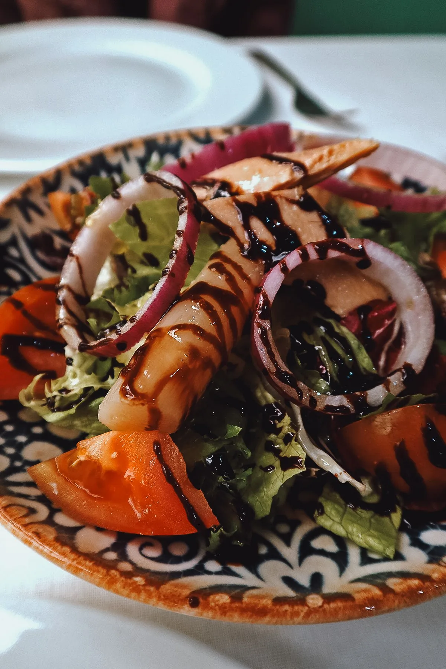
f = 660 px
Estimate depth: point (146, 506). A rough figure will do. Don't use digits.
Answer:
Twenty centimetres.
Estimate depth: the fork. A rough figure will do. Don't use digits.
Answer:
Forty-two centimetres.
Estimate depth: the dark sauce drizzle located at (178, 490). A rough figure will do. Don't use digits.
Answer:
Twenty centimetres.
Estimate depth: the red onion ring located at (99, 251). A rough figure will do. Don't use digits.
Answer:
Twenty-six centimetres.
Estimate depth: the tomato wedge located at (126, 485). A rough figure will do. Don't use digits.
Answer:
Twenty centimetres.
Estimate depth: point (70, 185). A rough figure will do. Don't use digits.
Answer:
Thirty centimetres.
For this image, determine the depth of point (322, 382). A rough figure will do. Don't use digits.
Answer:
Twenty-three centimetres.
